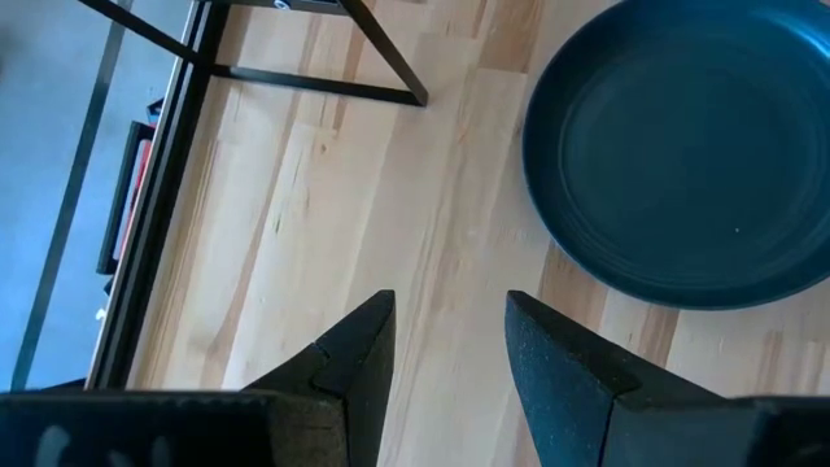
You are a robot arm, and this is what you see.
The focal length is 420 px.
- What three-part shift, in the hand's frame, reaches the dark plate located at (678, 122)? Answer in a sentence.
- Move 15.9 cm right, 3.3 cm up and 18.4 cm forward.
